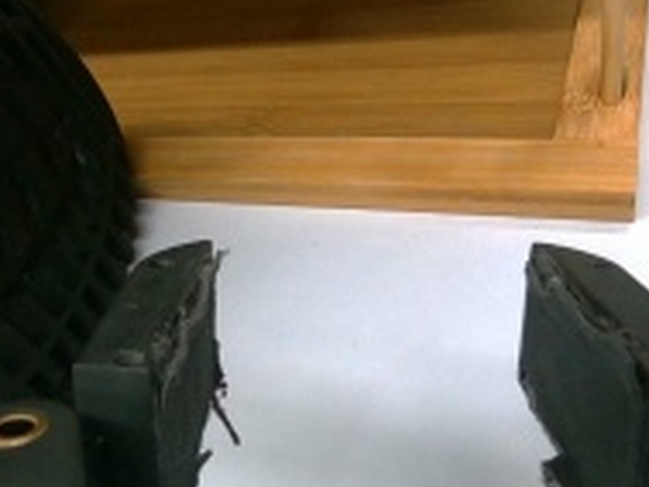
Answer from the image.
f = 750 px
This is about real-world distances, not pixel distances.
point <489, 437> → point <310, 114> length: 0.12 meters
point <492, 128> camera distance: 0.21 meters
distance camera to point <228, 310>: 0.19 meters
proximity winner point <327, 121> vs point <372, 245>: Point <372, 245>
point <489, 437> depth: 0.15 meters
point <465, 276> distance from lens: 0.18 meters
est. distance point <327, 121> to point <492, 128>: 0.05 meters
